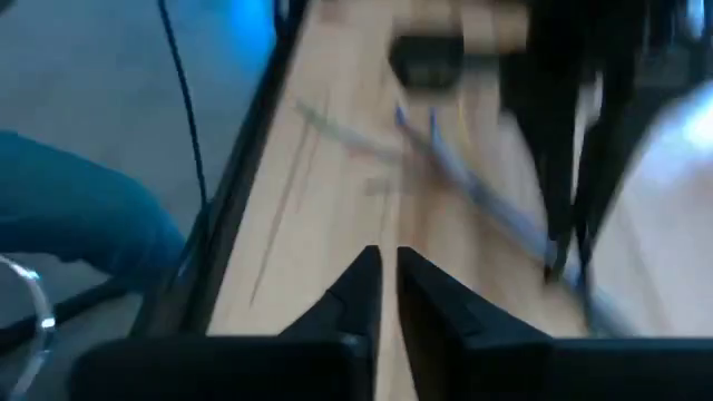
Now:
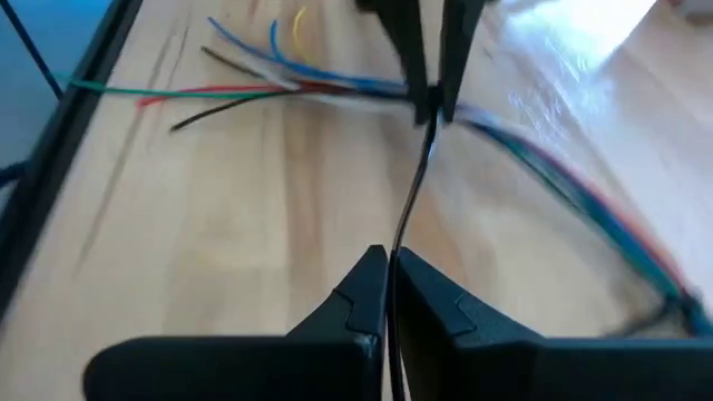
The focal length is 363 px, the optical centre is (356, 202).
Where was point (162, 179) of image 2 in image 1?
[309, 236]
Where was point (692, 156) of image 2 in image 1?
out of view
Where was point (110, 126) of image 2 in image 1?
[270, 178]
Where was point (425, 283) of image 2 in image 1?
on the gripper
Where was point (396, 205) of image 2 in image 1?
hidden
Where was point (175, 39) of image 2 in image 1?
[317, 95]
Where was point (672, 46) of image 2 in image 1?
out of view
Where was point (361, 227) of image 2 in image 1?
hidden
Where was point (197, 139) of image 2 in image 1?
[335, 203]
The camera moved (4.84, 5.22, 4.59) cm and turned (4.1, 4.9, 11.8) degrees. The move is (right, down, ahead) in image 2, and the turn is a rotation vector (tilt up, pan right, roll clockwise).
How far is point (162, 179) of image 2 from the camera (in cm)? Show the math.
Match in image 1: (309, 236)
Lens distortion: small
Corrected for the turn = (309, 236) rotated by (-4.1, -4.9, -11.8) degrees = (287, 275)
Disparity in x = 287 - 162 = 125 px
Pixels from centre = 287 - 356 = -69 px
Depth = (focal length × move right - pixels from centre × move ahead) / disparity = (363 × 4.84 - (-69) × 4.59) / 125 = (1756.92 - (-316.71)) / 125 = 2073.63 / 125 = 16.6 cm
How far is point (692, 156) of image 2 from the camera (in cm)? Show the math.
Match in image 1: out of view, so can't triangulate
Estimated depth ≈ 20.5 cm
